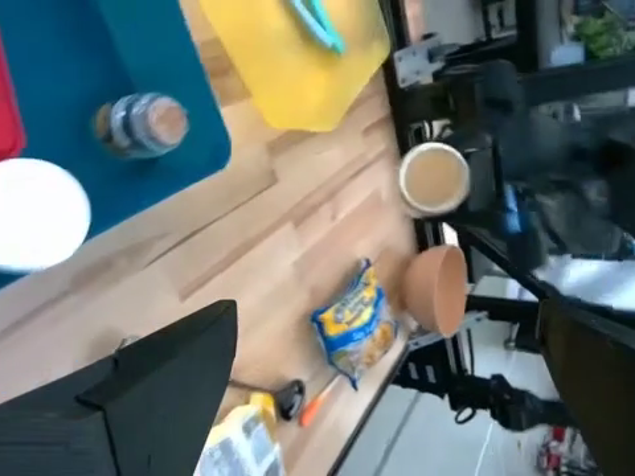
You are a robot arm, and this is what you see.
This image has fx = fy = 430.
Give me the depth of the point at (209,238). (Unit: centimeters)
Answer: ~38.6 centimeters.
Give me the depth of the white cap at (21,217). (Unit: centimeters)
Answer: ~17.7 centimeters.
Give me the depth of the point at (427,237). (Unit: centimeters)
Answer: ~73.0 centimeters.
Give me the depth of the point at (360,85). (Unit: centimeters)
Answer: ~46.5 centimeters.
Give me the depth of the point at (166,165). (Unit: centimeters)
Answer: ~33.4 centimeters.
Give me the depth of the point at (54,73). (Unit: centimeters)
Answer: ~28.5 centimeters.
